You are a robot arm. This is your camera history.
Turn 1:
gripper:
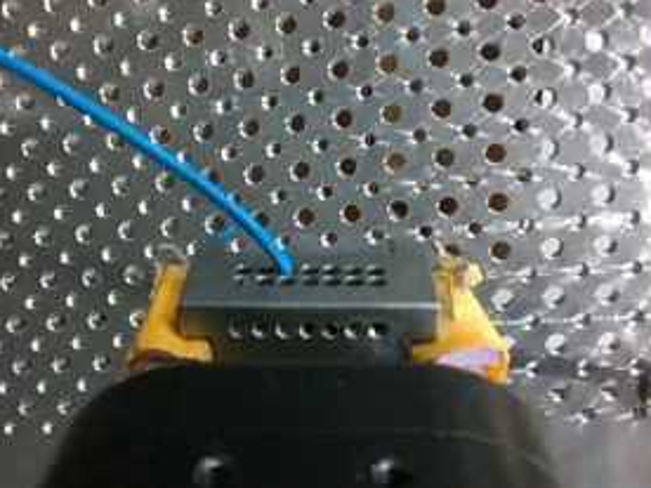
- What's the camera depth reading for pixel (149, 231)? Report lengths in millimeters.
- About 311 mm
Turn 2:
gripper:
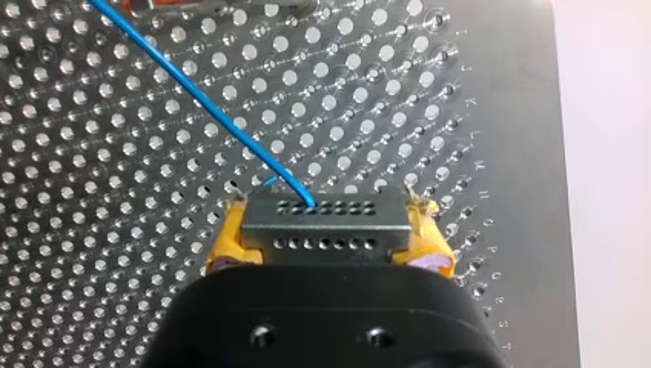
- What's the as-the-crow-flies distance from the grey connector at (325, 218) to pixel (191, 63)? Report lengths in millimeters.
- About 209 mm
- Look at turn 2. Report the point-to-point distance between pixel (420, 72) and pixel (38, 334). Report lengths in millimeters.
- About 374 mm
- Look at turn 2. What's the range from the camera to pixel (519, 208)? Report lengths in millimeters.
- About 298 mm
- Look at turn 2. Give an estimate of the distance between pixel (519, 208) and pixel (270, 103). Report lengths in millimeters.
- About 174 mm
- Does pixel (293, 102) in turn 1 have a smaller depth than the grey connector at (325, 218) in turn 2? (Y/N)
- N
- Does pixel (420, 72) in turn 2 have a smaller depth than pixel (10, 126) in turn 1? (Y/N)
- Y
